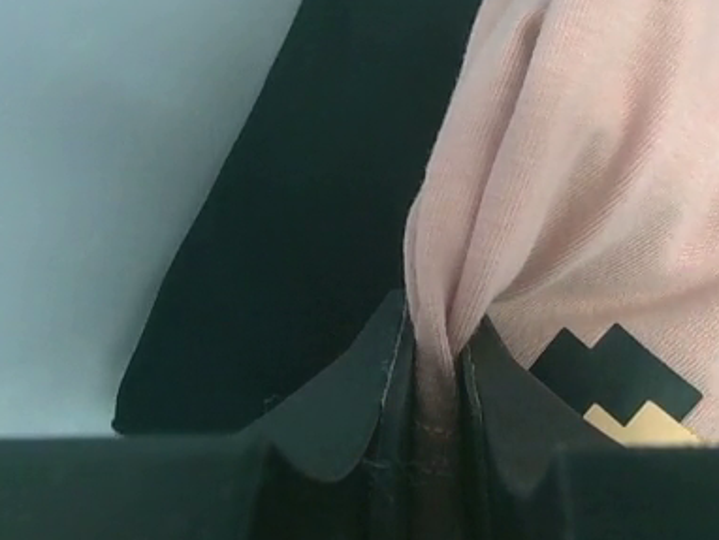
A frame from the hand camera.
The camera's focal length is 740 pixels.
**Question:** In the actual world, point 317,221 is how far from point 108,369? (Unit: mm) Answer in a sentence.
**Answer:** As the crow flies, point 317,221 to point 108,369 is 82 millimetres.

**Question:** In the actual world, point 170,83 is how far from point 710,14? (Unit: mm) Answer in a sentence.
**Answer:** As the crow flies, point 170,83 to point 710,14 is 139 millimetres.

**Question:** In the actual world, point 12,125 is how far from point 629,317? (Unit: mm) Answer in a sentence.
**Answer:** As the crow flies, point 12,125 to point 629,317 is 138 millimetres.

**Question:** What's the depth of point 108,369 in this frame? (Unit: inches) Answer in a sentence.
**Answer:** The depth of point 108,369 is 9.7 inches.

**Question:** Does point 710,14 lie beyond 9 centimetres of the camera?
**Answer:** Yes.

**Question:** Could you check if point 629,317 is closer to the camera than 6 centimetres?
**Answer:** No.

